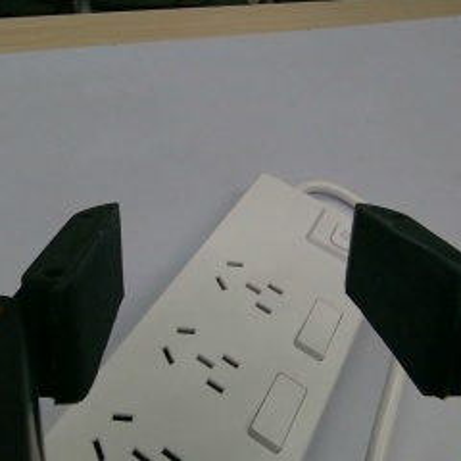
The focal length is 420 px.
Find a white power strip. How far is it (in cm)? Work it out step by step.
Position in the image: (212, 390)
Edge pixels: (156, 301), (314, 430)
Size in pixels = √((314 − 156)² + (430 − 301)²) = 204 px
True size ≈ 8.6 cm
Depth = focal length × true size / size in pixels = 420 × 8.6 / 204 = 17.7 cm
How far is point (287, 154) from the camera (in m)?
0.301
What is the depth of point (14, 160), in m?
0.267
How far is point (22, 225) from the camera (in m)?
0.238
